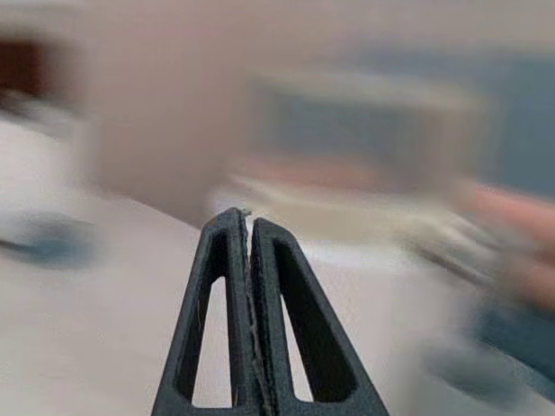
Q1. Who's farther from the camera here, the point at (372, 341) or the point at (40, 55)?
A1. the point at (40, 55)

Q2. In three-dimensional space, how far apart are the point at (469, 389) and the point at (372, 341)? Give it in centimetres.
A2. 8cm

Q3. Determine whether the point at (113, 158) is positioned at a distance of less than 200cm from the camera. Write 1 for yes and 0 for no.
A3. 1

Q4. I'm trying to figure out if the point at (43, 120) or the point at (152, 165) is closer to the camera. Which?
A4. the point at (43, 120)

